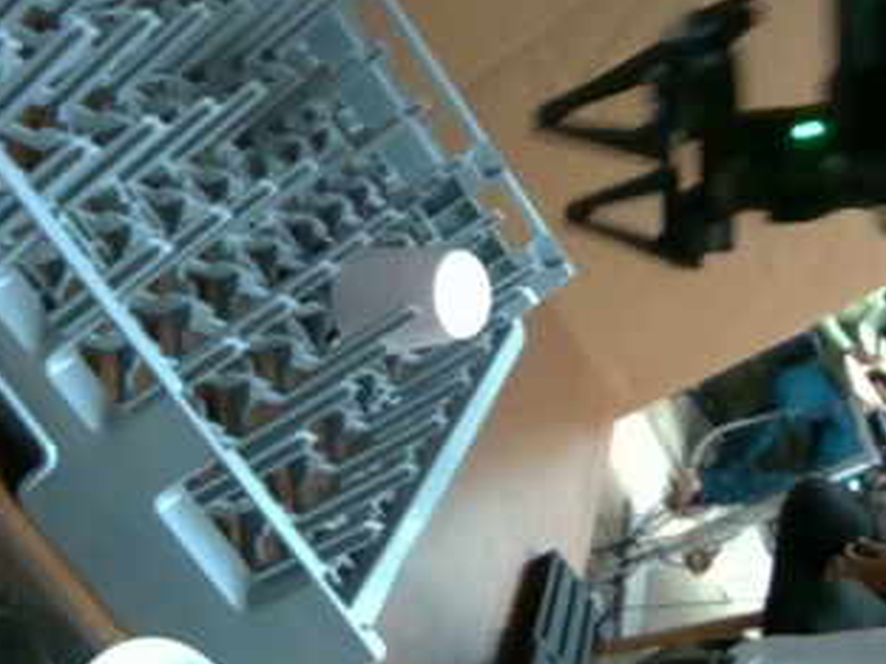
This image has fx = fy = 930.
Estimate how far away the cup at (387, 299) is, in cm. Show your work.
True size ~ 10.4 cm
Edges: (333, 299), (489, 299)
Apparent size = 489 - 333 = 156 px
Depth = focal length * true size / apparent size = 930 * 10.4 / 156 = 62.0 cm
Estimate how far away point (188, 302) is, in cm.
50.6
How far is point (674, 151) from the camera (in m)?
0.463
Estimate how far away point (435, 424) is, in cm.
53.1
